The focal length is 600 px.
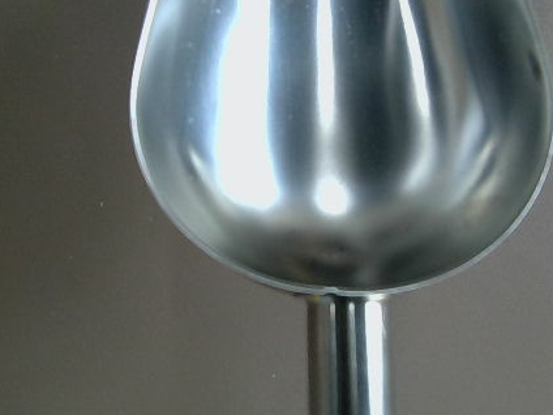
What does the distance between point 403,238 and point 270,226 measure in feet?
0.10

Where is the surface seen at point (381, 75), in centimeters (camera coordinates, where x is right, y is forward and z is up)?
(2.4, 13.7, 3.0)

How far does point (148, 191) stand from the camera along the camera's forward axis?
241mm

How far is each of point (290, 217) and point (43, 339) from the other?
0.531ft

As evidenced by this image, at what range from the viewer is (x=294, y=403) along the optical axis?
9.98 inches

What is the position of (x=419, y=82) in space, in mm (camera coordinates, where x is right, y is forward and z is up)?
(34, 141, 29)

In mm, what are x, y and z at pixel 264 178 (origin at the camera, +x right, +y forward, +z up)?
(-3, 126, 6)

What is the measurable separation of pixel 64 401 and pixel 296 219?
0.17 meters

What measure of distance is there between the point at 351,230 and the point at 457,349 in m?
0.15

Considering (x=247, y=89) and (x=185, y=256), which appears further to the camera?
(x=185, y=256)

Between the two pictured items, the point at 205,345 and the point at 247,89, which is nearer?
the point at 247,89

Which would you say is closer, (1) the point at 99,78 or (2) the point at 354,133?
(2) the point at 354,133

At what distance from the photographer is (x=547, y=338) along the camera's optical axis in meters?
0.26

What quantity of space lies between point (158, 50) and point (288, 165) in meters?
0.04

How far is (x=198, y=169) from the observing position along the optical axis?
12.6 cm

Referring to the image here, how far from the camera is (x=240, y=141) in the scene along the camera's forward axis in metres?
0.13

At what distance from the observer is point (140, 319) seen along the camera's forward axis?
24.6cm

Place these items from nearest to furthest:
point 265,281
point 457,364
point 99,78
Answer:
point 265,281 < point 99,78 < point 457,364

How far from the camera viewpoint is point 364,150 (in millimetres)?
133

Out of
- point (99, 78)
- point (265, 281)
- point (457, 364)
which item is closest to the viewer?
point (265, 281)

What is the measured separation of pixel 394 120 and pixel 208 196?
1.82 inches

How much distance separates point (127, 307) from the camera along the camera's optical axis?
9.67 inches

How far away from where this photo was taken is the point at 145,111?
0.13 meters
